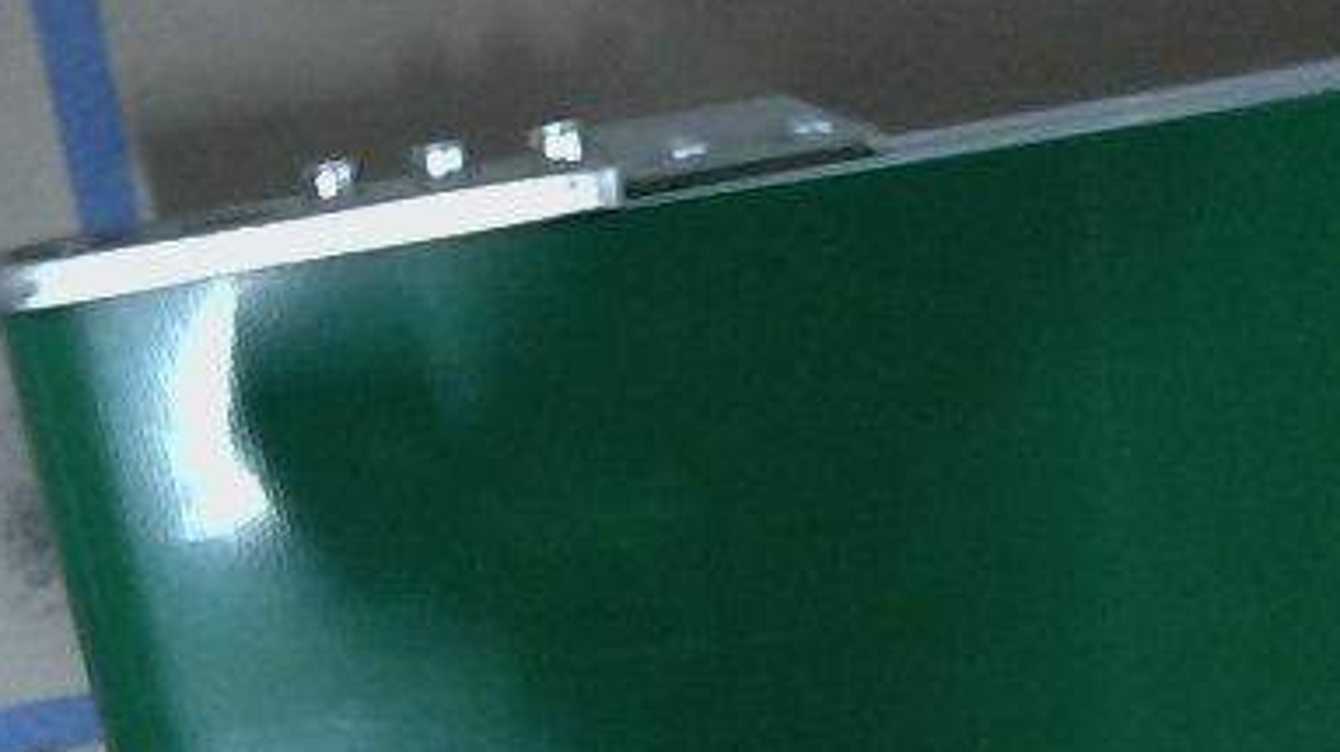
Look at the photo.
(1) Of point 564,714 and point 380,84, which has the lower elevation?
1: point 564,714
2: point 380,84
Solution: 2: point 380,84
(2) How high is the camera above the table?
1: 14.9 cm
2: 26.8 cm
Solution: 2: 26.8 cm
